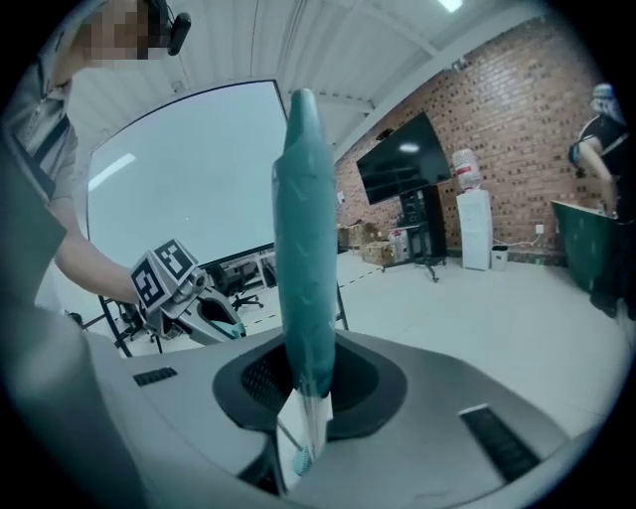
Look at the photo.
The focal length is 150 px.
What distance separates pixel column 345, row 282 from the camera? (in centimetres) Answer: Approx. 205.3 centimetres.
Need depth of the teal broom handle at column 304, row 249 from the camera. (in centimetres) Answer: Approx. 6.5 centimetres.
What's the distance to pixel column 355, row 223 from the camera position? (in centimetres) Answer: Approx. 346.4 centimetres.
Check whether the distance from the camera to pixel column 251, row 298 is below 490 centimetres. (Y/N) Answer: Y.
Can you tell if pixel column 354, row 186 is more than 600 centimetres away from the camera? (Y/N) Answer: N.
